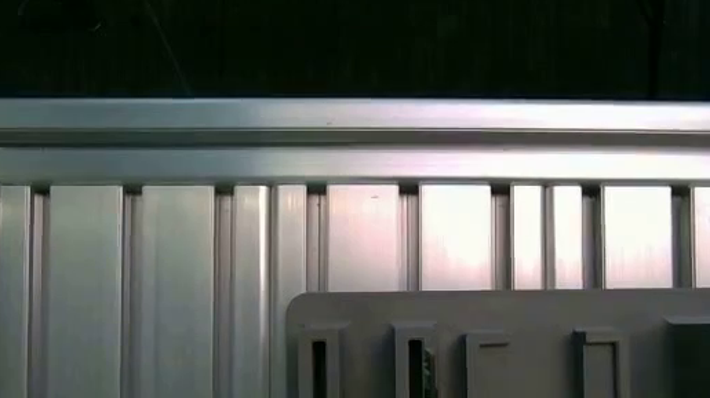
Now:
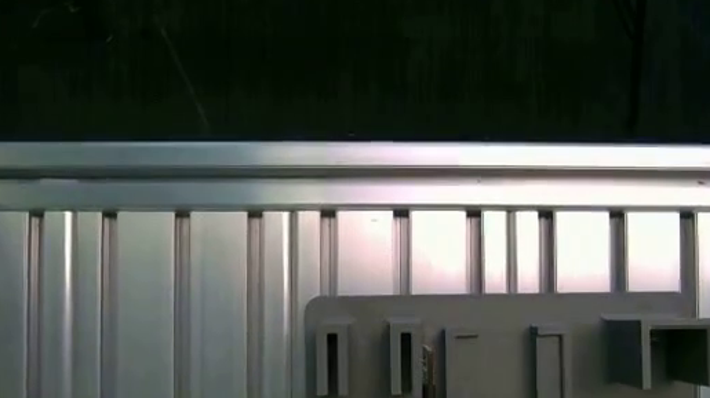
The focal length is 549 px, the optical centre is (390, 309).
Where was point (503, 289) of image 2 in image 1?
[538, 285]
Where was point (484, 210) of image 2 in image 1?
[514, 184]
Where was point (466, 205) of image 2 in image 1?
[491, 179]
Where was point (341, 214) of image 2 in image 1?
[333, 189]
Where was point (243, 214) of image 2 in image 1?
[209, 189]
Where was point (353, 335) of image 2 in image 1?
[347, 343]
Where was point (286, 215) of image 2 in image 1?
[263, 191]
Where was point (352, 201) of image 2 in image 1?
[347, 173]
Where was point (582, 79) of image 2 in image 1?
[596, 70]
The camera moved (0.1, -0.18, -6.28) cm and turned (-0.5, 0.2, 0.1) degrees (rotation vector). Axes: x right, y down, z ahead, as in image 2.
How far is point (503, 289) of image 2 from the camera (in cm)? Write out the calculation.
Match in image 1: (538, 285)
Lens distortion: small
Without the rotation = (538, 285) rotated by (0.5, -0.2, -0.1) degrees = (536, 280)
Shift in x = 536 - 503 = 33 px
Pixels from centre = 536 - 390 = 146 px
Depth = (focal length × move right - pixels from centre × move ahead) / shift = (549 × 0.1 - 146 × (-6.28)) / 33 = (54.9 - (-916.88)) / 33 = 971.78 / 33 = 29.4 cm
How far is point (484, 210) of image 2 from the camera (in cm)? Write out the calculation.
Match in image 1: (514, 184)
Lens distortion: small
Without the rotation = (514, 184) rotated by (0.5, -0.2, -0.1) degrees = (512, 179)
Shift in y = 179 - 210 = -31 px
Pixels from centre = 179 - 309 = -130 px
Depth = (focal length × move down - pixels from centre × move ahead) / shift = (549 × (-0.18) - (-130) × (-6.28)) / (-31) = (-98.82 - 816.4) / (-31) = -915.22 / (-31) = 29.5 cm
